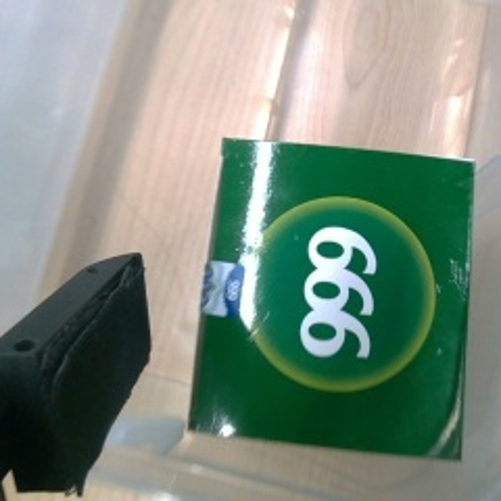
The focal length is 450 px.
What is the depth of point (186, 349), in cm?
20.6
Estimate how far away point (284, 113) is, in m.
0.224
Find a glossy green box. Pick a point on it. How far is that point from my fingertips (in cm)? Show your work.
Where the fingertips would meet: pixel (324, 280), depth ≈ 11.4 cm
Glossy green box: pixel (330, 370), depth ≈ 12.5 cm
Forward = object depth − fingertip depth = 12.5 − 11.4 = 1.1 cm
Right of the fingertips ≈ 0.3 cm
Down from the fingertips ≈ 2.5 cm
Distance = √(forward² + right² + down²) = √(1.1² + 0.3² + 2.5²) = 2.7 cm
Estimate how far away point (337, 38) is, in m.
0.229
